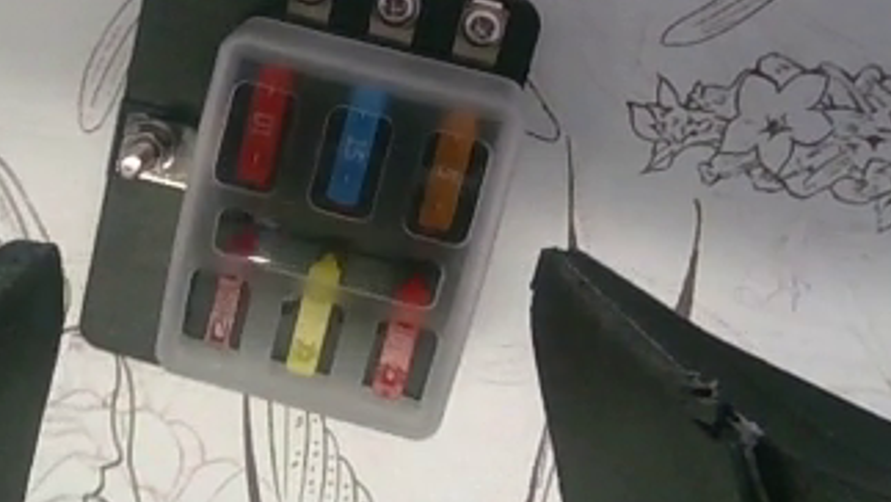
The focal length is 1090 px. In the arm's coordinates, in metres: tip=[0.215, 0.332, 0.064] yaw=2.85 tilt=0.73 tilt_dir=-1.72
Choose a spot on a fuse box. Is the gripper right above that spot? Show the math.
Fuse box: pixel (321, 164)
Going straight down, the gripper lands at: (305, 217)
Error right in the image: about 0.002 m
Error up in the image: about 0.009 m
Image right, in the arm's axes = (cos(yaw), sin(yaw)) = (cos(2.85), sin(2.85)) = (-0.958, 0.287)
Image up, in the arm's axes = (-sin(yaw), cos(yaw)) = (-0.287, -0.958)
Move = error right * image right + error up * image up = 0.002 * (-0.958, 0.287) + 0.009 * (-0.287, -0.958) = (-0.004, -0.008) m
Goal = tip + move = (0.215, 0.332) + (-0.004, -0.008) = (0.211, 0.324) m
Length of the move = sqrt((-0.004)^2 + (-0.008)^2) = 0.009 m
Lined up (within 0.02 m)? 0.009 < 0.02, so yes
